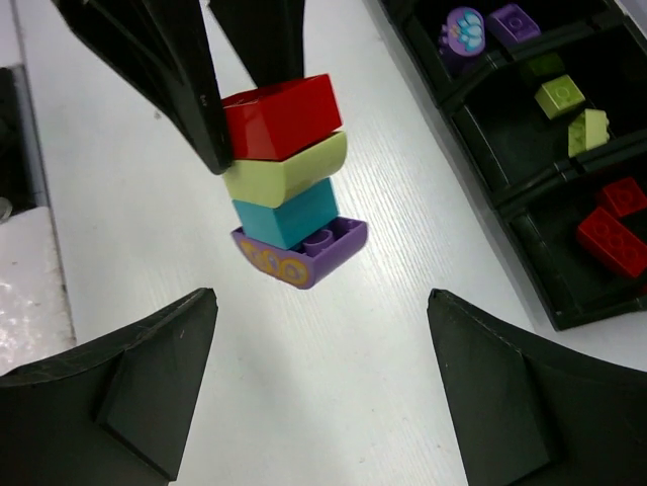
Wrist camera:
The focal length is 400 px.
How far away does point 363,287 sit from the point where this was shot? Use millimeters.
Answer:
385 millimeters.
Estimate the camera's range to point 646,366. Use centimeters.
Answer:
35.2 centimeters.
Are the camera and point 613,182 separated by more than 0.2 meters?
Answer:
Yes.
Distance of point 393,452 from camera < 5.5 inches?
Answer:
No.
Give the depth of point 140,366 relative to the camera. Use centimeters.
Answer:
9.2 centimeters.
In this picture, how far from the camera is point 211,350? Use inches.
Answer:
14.7 inches.
